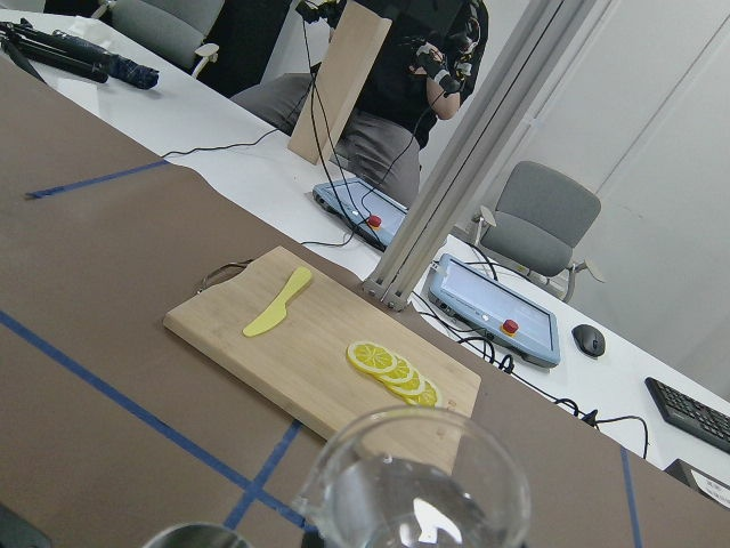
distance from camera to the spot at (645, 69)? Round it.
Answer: 221 centimetres
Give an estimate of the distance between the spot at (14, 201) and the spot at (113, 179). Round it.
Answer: 14 centimetres
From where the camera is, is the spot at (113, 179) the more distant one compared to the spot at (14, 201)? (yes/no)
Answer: yes
